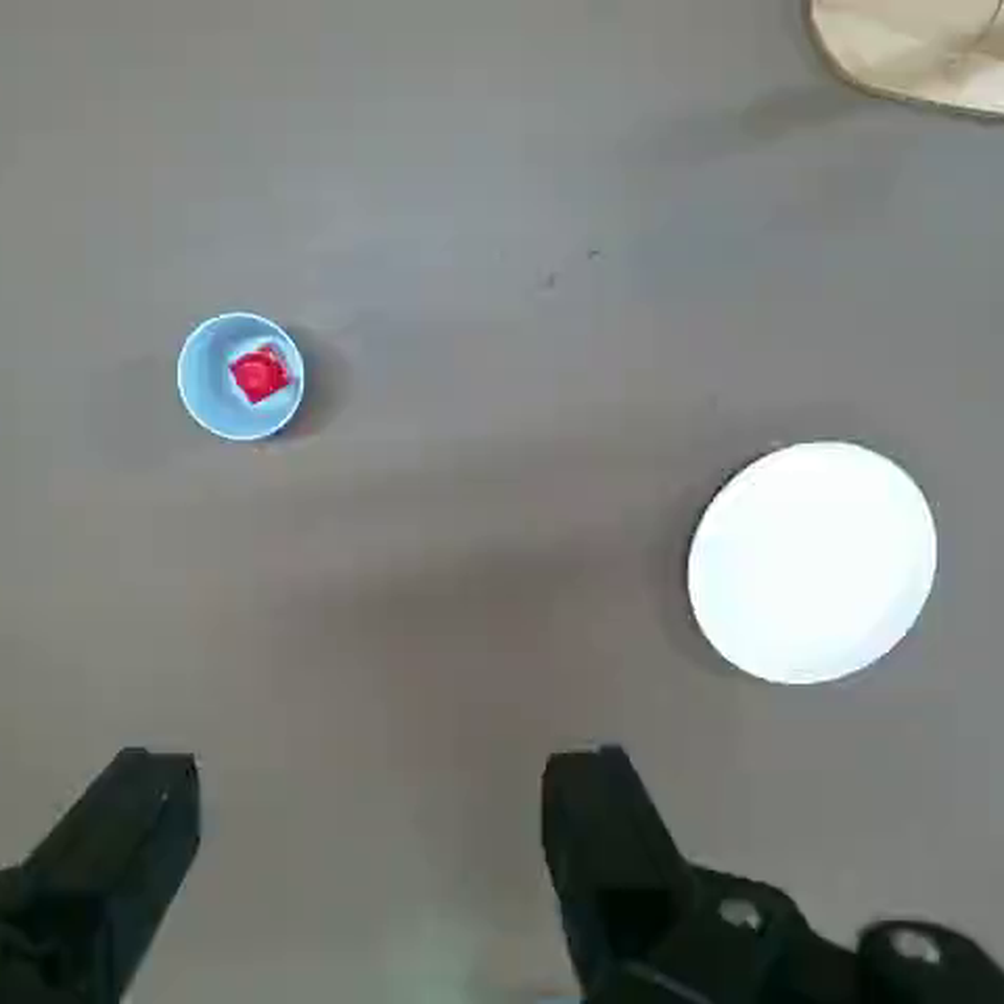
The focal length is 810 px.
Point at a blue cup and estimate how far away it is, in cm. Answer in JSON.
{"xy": [214, 398], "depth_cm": 52.8}
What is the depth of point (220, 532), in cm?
59.6
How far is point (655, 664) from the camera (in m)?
0.623
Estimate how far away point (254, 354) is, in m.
0.534
